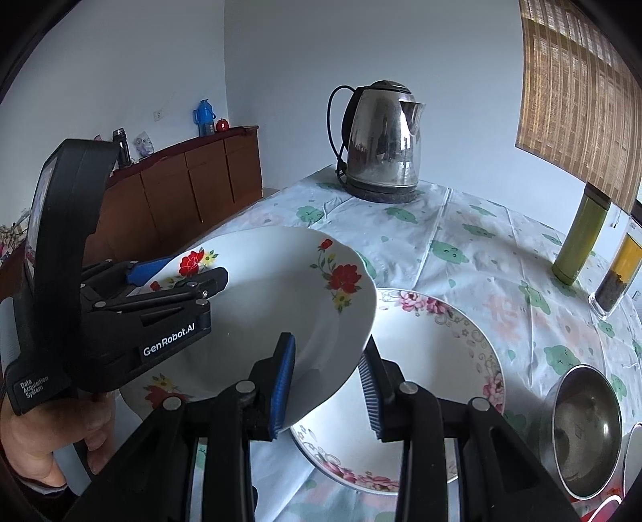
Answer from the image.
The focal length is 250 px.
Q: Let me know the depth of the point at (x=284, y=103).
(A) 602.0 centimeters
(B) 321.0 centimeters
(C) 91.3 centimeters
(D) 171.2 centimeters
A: (D) 171.2 centimeters
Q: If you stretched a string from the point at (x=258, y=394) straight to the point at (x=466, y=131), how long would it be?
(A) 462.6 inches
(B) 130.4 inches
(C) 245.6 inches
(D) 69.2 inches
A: (D) 69.2 inches
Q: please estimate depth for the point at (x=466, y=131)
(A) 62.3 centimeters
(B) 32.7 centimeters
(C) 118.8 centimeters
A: (C) 118.8 centimeters
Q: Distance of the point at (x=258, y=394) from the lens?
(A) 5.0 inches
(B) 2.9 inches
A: (B) 2.9 inches
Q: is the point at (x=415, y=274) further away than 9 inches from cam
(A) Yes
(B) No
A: (A) Yes
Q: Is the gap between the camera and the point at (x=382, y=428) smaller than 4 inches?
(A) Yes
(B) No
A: (A) Yes
